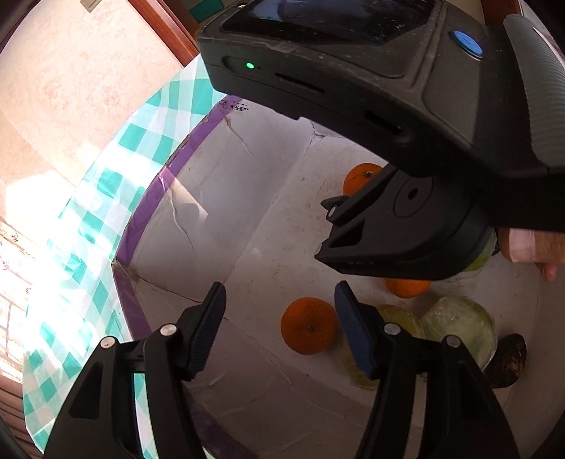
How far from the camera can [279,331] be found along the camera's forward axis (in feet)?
0.566

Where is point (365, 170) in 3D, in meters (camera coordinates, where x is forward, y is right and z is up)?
(0.171, 0.069, 0.049)

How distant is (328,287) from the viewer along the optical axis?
175 millimetres

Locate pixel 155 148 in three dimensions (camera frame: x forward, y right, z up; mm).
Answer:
(384, -262, 167)

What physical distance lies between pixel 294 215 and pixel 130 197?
14.55 inches

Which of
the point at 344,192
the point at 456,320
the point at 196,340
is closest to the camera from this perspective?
the point at 196,340

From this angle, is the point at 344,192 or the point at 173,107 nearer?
the point at 344,192

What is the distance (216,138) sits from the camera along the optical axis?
177 mm

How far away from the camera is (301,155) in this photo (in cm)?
25.2

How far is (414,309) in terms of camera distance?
136 mm

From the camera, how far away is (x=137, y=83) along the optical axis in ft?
1.562

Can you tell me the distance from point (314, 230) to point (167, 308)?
142 millimetres

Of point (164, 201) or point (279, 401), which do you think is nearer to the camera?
point (279, 401)

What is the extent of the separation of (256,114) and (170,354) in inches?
8.14

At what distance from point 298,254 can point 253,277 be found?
0.048 metres

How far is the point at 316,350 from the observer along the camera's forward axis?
134 mm

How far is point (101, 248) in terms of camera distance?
1.212 feet
